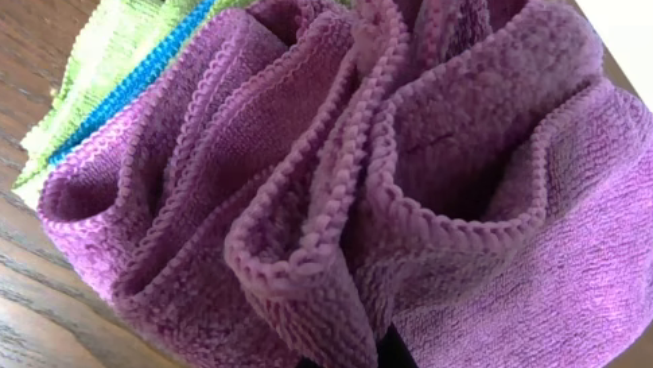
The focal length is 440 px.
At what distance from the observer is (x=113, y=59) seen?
0.164 metres

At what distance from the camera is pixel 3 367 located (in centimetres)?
19.2

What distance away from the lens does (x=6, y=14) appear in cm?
17.9

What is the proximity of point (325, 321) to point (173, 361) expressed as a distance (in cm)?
18.8

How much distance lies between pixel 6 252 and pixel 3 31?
0.089 meters

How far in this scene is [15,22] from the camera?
18.0 cm

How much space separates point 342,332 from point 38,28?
0.189 metres

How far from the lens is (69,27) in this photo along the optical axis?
0.616ft

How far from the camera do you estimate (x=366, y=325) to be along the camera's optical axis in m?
0.069

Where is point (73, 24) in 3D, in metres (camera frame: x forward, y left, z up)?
(0.188, 0.106, 0.067)

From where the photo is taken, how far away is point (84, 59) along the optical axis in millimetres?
169

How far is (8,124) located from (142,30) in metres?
0.072

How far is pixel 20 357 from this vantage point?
19.4 cm

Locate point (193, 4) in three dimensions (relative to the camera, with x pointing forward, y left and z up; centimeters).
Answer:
(16.8, 5.0, 6.8)

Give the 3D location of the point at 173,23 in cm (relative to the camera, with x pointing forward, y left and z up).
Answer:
(16.4, 5.6, 5.9)

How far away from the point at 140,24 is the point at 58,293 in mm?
121

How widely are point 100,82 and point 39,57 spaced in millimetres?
41

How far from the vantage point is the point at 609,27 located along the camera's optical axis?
32.5 cm
